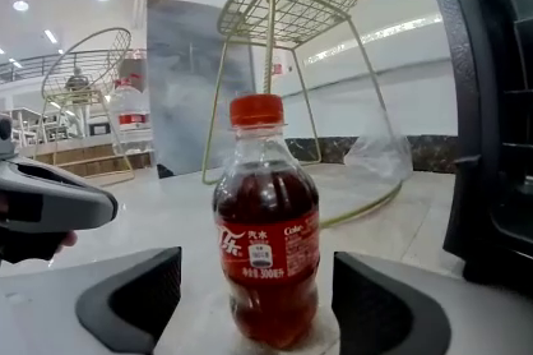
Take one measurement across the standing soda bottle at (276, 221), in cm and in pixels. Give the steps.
Actual size ≈ 4.9 cm
Opposite edges: (216, 223), (318, 220)
Size in pixels = √((318 - 216)² + (223 - 220)²) = 102 px
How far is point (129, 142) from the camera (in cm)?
110.2
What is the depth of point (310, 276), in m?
0.089
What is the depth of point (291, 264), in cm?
8.1
